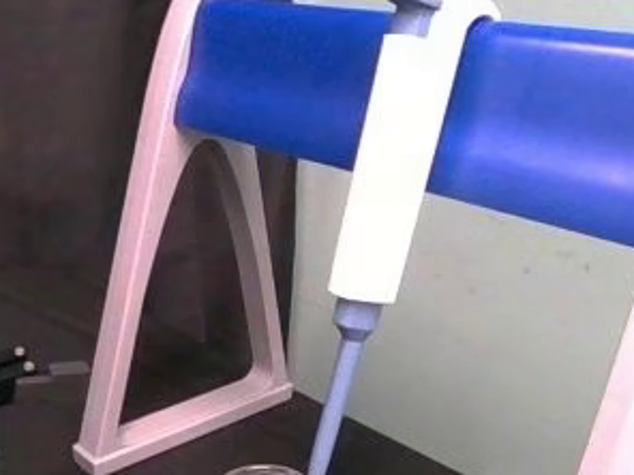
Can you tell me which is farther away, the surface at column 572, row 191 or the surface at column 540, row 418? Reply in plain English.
My answer is the surface at column 540, row 418.
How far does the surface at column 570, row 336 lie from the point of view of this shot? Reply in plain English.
Looks like 78 cm.
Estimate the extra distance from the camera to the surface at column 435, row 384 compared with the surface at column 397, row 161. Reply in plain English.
The surface at column 435, row 384 is farther by 56 cm.
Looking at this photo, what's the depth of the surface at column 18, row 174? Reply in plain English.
76 cm from the camera.
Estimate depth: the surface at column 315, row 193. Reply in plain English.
About 93 cm from the camera.
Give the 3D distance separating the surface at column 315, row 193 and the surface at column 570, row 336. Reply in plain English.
The distance is about 30 cm.
